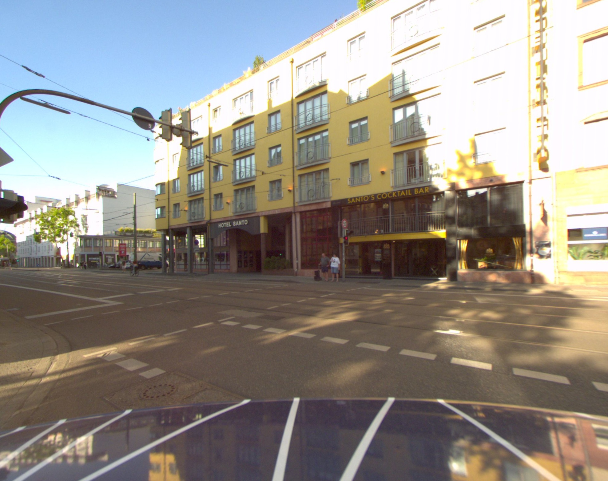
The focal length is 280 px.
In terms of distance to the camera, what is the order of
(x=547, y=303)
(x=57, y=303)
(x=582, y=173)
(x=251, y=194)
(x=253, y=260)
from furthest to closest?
(x=253, y=260)
(x=251, y=194)
(x=582, y=173)
(x=57, y=303)
(x=547, y=303)

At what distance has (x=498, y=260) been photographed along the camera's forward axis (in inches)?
562

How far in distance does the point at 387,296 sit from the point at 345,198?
356 inches

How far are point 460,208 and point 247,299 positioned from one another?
1231 centimetres

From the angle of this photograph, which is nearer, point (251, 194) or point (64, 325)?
point (64, 325)

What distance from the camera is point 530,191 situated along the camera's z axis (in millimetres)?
13594

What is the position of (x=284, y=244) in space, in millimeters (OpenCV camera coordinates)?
(-2205, 528, 29917)

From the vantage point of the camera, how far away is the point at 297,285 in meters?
16.4

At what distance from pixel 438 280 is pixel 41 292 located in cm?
2160

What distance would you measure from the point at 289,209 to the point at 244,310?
1380 cm

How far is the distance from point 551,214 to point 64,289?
83.7ft

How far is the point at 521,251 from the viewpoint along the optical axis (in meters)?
13.7

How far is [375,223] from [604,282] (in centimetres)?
1052

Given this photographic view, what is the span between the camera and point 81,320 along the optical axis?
794 centimetres

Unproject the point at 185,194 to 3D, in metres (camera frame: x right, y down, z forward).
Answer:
(-12.46, -4.74, 29.38)

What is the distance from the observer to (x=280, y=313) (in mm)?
7926

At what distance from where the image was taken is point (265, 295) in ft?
40.0

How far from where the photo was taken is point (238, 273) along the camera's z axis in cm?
2732

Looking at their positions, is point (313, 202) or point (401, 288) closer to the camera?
point (401, 288)

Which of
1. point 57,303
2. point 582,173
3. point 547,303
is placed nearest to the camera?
point 547,303

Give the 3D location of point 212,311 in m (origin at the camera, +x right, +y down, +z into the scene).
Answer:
(-2.90, 2.23, 8.63)

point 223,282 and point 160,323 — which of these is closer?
point 160,323

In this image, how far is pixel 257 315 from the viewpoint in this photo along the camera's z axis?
7.74 metres
